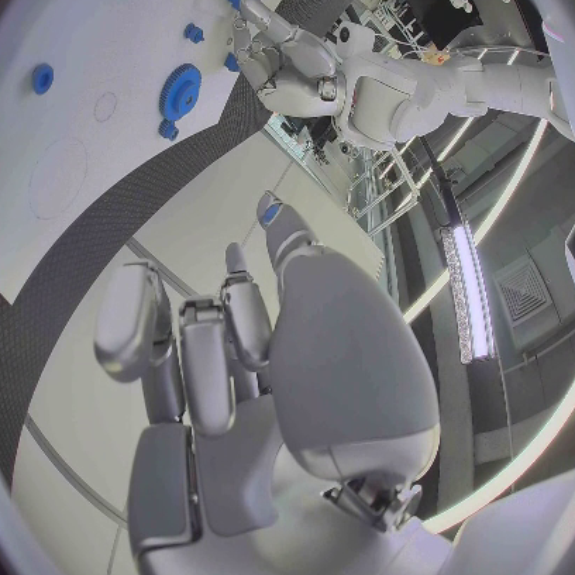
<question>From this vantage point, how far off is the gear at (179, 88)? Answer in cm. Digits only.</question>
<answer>15.3</answer>
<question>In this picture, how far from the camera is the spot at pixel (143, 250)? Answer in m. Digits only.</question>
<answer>0.640</answer>
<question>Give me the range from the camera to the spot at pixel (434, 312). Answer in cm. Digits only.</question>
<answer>198.9</answer>
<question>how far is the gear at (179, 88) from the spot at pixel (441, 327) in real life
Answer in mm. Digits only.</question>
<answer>2653</answer>
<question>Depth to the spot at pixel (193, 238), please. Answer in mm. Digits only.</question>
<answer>791</answer>
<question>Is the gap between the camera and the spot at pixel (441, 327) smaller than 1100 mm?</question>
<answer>no</answer>
